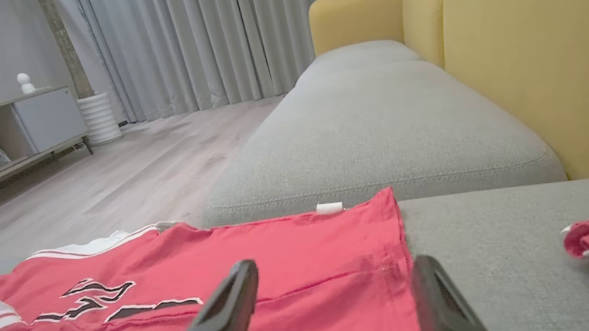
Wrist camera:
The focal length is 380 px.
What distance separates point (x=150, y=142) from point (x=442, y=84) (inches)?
Best guess: 98.1 inches.
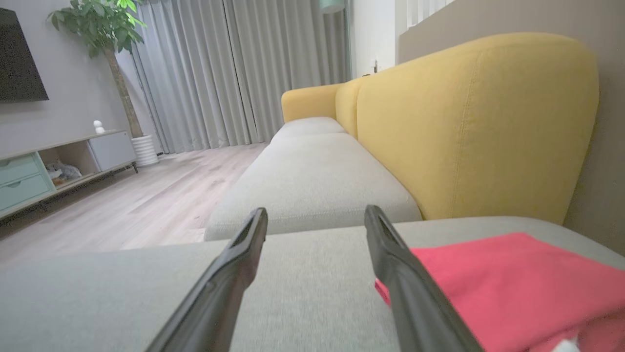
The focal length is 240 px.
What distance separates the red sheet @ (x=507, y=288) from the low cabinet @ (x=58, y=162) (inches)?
Best guess: 122.2 inches.
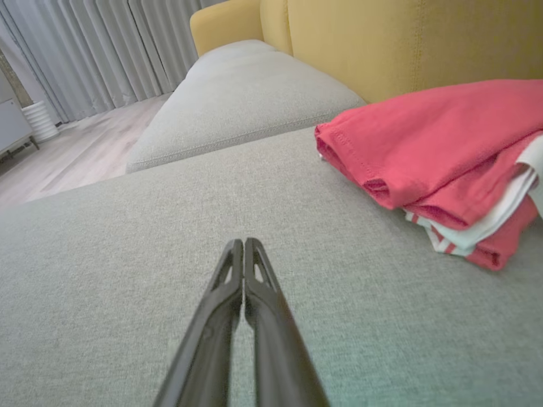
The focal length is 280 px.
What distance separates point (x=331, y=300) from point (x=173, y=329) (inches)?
Best guess: 3.8 inches.
